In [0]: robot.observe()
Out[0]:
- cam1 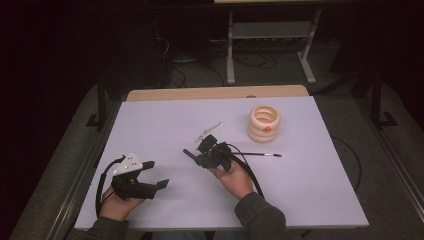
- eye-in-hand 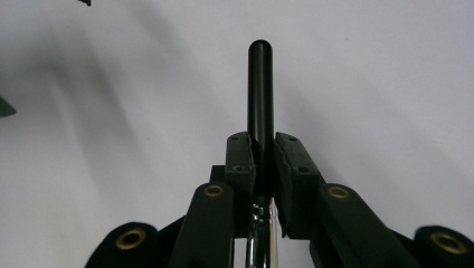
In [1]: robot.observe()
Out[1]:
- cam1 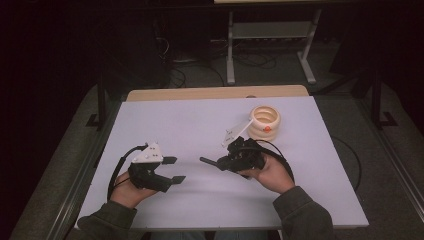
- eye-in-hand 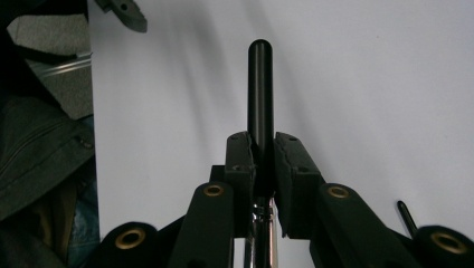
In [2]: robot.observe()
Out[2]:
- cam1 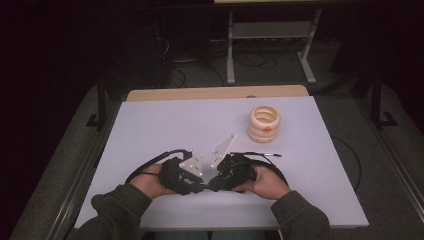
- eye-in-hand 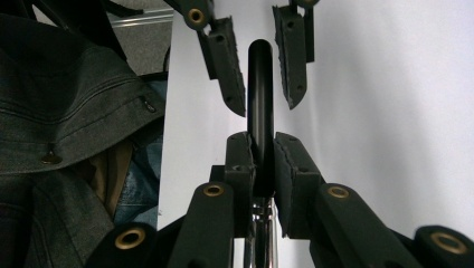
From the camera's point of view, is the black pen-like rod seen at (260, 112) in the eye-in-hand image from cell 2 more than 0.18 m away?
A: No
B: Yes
A
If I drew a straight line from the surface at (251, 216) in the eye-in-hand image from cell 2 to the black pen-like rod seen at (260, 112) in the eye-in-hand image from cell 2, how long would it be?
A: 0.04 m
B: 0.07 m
A
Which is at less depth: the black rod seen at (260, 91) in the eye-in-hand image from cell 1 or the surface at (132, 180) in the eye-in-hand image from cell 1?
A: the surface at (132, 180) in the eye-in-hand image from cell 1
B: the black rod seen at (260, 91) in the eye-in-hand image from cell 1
B
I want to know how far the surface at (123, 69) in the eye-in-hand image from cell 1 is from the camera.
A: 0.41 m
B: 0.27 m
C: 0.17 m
B
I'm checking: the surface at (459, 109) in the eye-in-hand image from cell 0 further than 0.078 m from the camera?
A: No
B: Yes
B
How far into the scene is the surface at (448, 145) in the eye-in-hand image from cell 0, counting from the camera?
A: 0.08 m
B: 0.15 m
B
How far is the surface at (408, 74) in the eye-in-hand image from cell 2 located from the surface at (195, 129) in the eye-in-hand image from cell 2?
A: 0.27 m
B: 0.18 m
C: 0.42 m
B
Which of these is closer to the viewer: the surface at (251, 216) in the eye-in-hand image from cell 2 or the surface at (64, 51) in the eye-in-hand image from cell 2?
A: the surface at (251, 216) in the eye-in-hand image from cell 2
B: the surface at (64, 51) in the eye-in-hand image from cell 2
A
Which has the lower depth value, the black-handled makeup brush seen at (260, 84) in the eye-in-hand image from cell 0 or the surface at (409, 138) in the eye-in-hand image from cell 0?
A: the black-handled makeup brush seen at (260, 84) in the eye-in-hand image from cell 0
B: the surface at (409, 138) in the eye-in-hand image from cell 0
A
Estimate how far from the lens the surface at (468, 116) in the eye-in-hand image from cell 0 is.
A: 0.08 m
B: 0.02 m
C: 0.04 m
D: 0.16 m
D
